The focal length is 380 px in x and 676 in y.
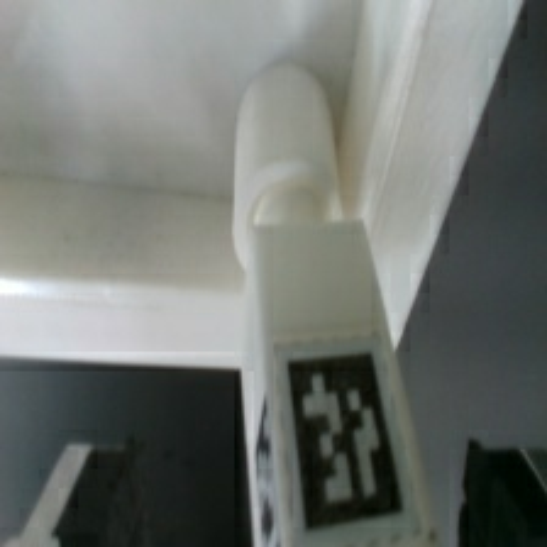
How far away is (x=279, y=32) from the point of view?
0.117 metres

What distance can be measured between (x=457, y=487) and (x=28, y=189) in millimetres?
286

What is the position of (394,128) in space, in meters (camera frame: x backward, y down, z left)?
(-0.102, -0.021, -0.031)

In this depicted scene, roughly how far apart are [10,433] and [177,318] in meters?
0.158

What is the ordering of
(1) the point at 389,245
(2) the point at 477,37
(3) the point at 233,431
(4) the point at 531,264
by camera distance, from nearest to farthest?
(2) the point at 477,37, (1) the point at 389,245, (4) the point at 531,264, (3) the point at 233,431

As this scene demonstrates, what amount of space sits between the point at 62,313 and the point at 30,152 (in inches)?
1.33

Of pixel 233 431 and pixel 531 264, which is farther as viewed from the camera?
pixel 233 431

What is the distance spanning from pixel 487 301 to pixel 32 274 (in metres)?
0.189

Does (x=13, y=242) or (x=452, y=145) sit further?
(x=13, y=242)

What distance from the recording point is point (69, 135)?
5.19 inches

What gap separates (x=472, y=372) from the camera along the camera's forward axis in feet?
0.700

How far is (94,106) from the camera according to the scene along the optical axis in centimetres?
12.7

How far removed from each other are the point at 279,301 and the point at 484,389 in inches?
7.08

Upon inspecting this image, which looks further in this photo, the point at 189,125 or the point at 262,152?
the point at 189,125

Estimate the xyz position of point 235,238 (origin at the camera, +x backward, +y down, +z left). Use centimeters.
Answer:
(-11.8, -0.5, 1.3)

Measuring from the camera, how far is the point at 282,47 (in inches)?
4.70

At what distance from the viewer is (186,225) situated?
140mm

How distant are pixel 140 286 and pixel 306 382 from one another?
0.227 ft

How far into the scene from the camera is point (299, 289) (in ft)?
0.308

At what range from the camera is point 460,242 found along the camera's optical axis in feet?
0.542

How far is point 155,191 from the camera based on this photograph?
144 millimetres

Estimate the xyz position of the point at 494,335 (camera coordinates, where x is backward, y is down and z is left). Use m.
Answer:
(-0.198, 0.019, -0.111)

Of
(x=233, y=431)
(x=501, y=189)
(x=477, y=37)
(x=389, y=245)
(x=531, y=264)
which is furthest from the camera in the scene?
(x=233, y=431)
